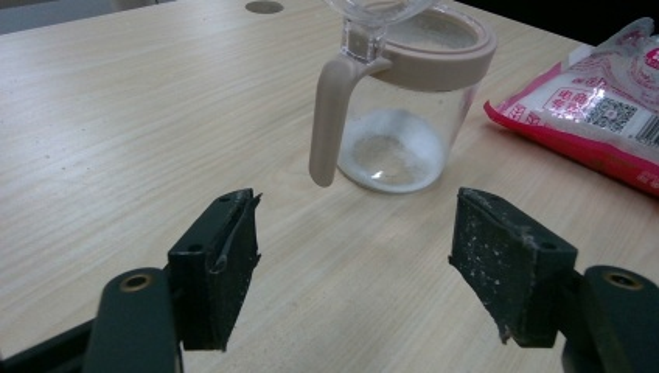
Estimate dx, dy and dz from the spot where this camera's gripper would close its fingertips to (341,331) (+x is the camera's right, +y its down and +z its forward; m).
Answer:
(-0.005, 0.059, 0.039)

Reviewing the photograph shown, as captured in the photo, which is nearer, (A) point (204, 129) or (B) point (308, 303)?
(B) point (308, 303)

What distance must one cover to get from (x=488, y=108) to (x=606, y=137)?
0.258 ft

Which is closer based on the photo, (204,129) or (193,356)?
(193,356)

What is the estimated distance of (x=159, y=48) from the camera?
12.96 inches

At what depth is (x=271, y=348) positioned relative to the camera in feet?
0.470

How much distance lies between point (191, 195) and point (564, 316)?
18.8 cm

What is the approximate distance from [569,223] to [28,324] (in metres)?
0.290

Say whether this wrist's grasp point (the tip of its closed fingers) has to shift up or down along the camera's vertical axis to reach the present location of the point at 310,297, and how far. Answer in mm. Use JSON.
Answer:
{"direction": "down", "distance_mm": 47}

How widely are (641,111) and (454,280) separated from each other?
182mm

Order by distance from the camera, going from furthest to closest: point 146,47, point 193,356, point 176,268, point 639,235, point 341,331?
point 146,47, point 639,235, point 341,331, point 193,356, point 176,268

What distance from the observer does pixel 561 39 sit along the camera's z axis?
43.7 centimetres

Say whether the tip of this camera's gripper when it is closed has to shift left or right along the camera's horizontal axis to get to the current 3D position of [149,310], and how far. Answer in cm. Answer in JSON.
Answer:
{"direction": "left", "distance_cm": 4.1}

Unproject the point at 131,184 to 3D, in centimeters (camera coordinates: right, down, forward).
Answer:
(-12.0, -0.1, 20.4)

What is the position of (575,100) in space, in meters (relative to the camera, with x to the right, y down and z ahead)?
(0.178, -0.061, 0.240)

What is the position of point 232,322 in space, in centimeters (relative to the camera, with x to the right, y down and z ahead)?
(-2.2, 3.1, 7.6)

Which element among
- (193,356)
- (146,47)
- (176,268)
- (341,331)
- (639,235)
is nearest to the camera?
(176,268)

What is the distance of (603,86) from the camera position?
0.236 meters

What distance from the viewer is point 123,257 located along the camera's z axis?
0.550 ft

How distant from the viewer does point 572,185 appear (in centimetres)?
23.6

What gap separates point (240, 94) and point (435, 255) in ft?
0.665

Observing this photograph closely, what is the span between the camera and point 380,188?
0.211 meters

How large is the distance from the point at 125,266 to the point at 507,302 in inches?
6.55

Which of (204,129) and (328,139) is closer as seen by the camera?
(328,139)

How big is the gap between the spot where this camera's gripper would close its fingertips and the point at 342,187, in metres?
0.104

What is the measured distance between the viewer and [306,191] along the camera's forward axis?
210mm

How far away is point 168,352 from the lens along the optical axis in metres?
0.049
